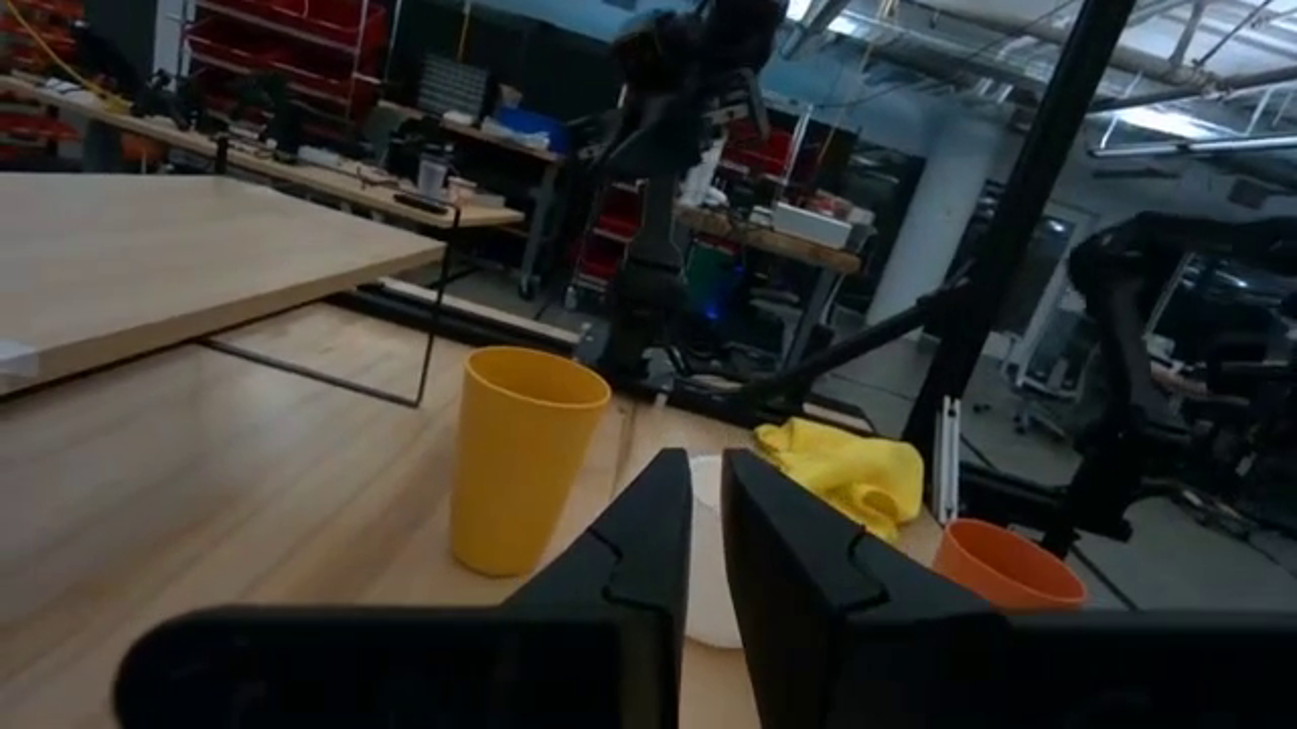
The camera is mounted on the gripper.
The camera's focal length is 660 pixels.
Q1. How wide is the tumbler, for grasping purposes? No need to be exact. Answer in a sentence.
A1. The tumbler has a width of 7 cm.

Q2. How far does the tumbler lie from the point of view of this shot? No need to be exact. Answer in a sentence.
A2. The camera depth at the tumbler is 36 cm.

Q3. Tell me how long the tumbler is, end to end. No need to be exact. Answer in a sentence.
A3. The real-world length of the tumbler comes to approximately 14 cm.

